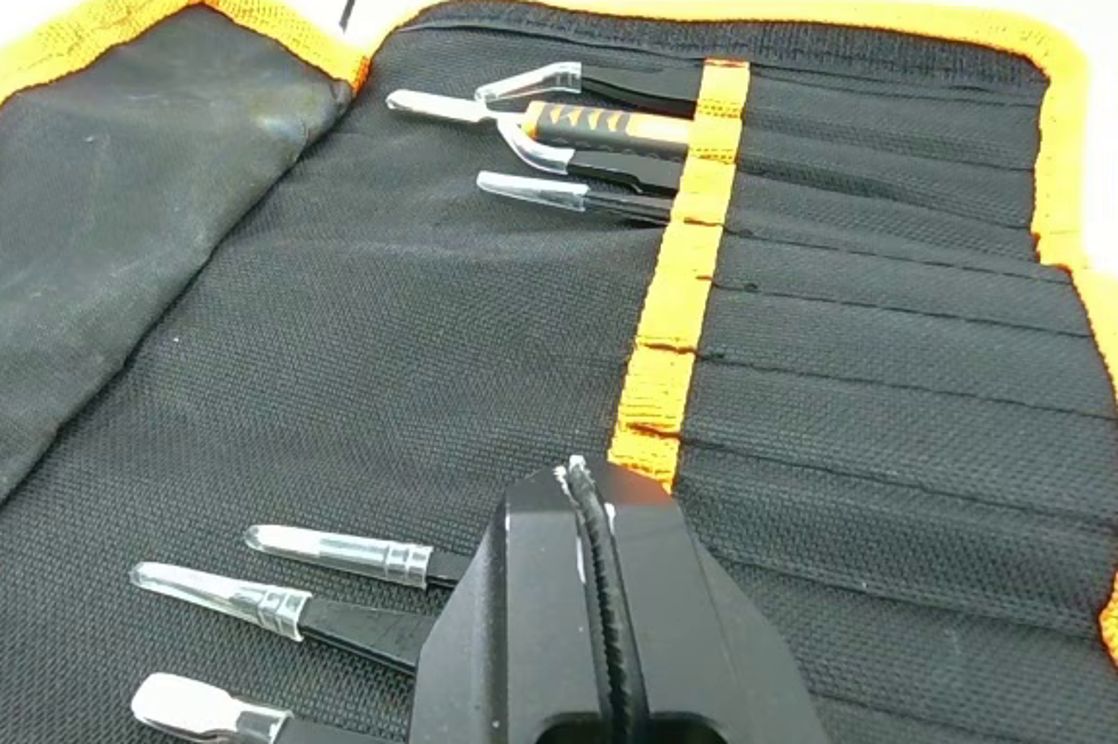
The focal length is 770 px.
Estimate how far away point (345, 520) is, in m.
0.119
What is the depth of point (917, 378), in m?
0.125
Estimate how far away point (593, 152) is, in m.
0.168
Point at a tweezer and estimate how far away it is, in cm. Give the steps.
Pixel: (655, 90)
Opposite edges: (485, 84), (698, 91)
Size in the image = √((698 - 485)² + (91 - 84)²) = 213 px
True size ≈ 5.0 cm
Distance from the camera = focal length × true size / size in the image = 770 × 5.0 / 213 = 18.1 cm
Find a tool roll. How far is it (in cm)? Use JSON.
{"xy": [202, 295], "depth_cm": 15.0}
